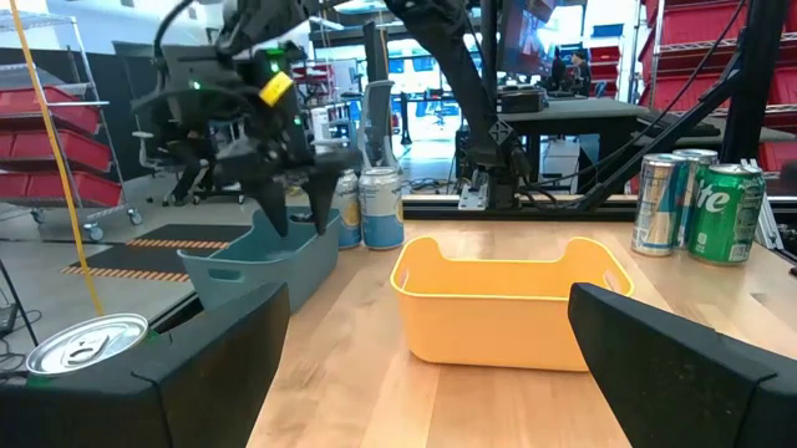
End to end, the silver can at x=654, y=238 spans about 143 mm.
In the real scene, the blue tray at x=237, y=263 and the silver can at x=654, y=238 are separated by 553 mm, point to point.
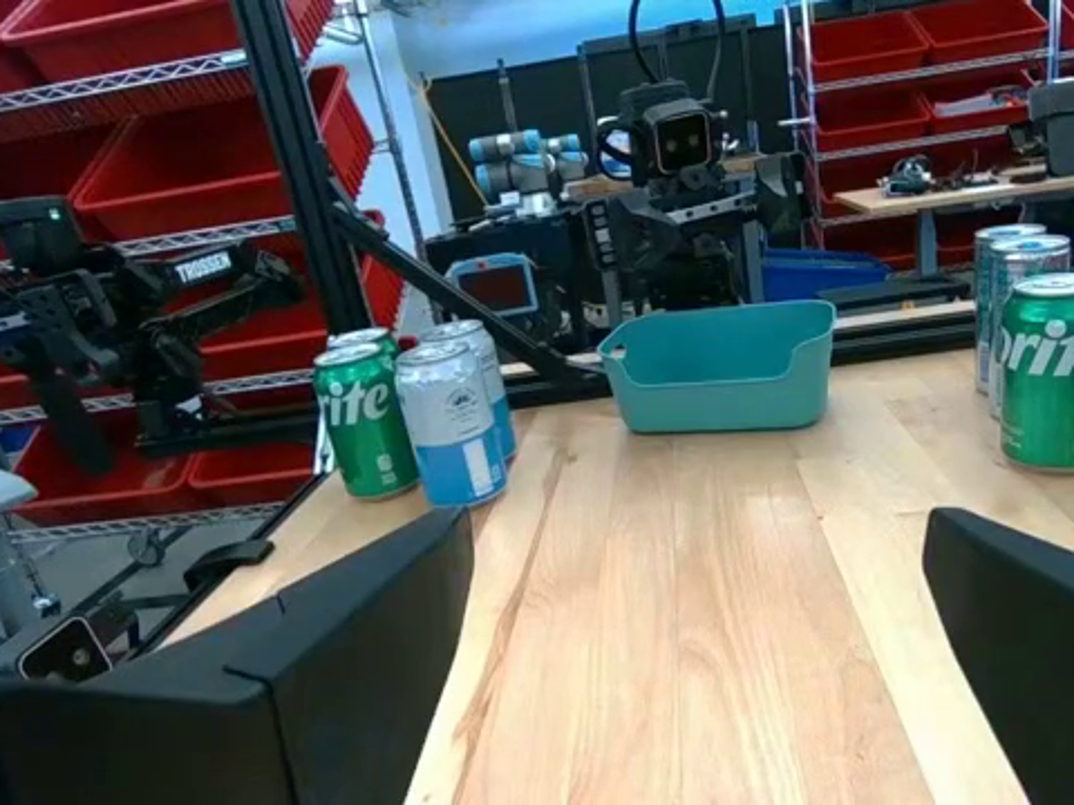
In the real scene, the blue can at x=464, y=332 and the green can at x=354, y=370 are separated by 89 mm, point to point.
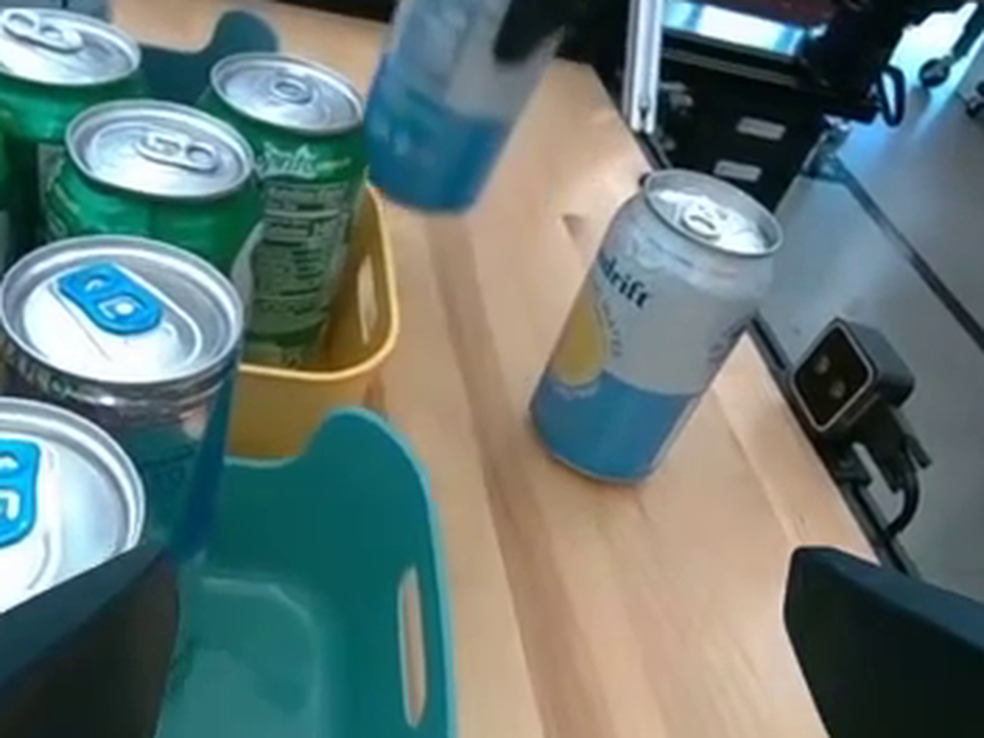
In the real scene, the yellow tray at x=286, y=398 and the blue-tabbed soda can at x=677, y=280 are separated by 148 mm, point to point.
